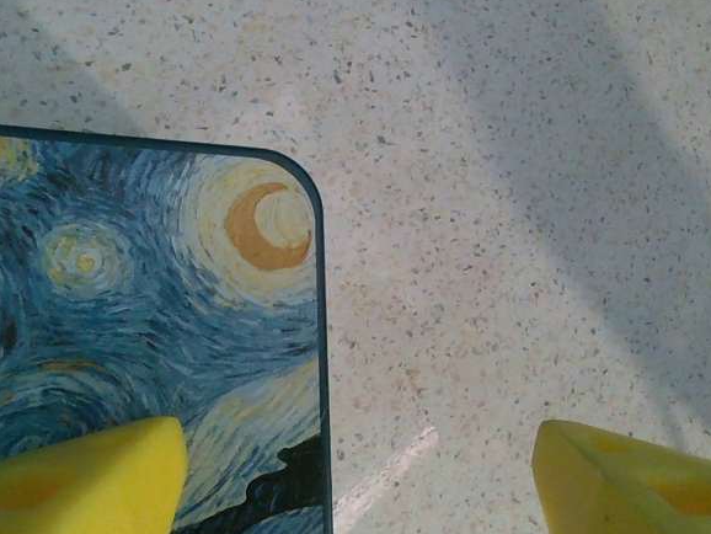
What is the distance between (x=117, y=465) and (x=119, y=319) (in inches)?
1.24

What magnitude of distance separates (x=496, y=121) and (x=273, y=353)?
7.01 inches

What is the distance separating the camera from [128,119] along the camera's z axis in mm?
167

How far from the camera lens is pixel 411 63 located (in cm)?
21.6

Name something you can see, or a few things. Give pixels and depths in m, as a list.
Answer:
- table (512, 158): 0.233 m

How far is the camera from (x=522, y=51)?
0.797 ft

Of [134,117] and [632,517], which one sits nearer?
[632,517]

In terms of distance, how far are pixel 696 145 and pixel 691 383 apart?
0.14m

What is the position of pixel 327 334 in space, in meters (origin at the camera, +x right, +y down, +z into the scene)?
(-0.011, 0.026, 0.187)

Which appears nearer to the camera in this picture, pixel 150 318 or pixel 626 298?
pixel 150 318

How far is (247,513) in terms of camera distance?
0.324ft

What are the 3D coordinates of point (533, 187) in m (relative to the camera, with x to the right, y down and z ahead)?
(0.088, -0.039, 0.237)

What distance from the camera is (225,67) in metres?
0.18

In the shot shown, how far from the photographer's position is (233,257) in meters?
0.10

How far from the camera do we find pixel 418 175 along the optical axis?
0.21m

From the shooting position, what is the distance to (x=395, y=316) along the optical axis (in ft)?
0.66

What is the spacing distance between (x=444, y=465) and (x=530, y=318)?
0.08m

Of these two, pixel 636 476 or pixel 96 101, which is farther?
pixel 96 101
